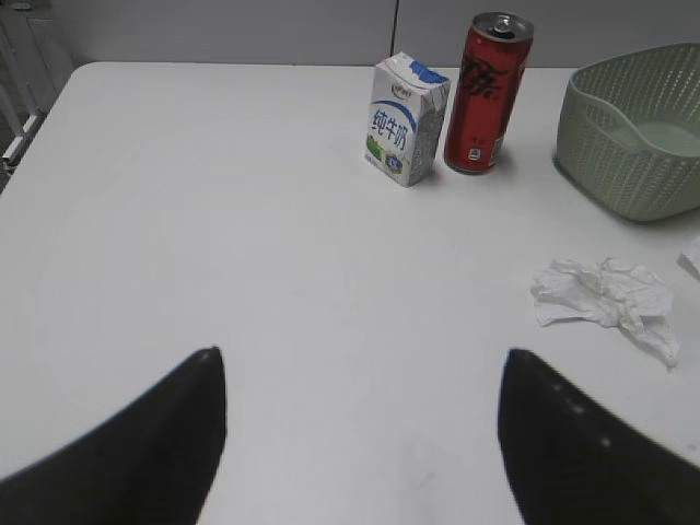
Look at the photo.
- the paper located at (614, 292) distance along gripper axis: 28.2 cm
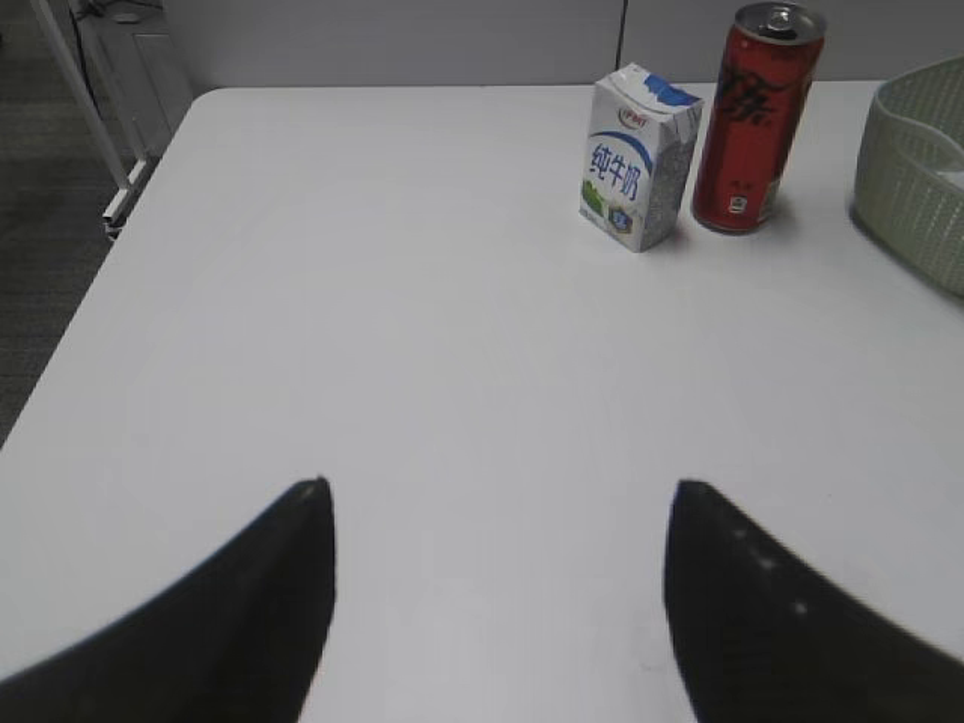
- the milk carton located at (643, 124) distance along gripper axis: 35.8 cm
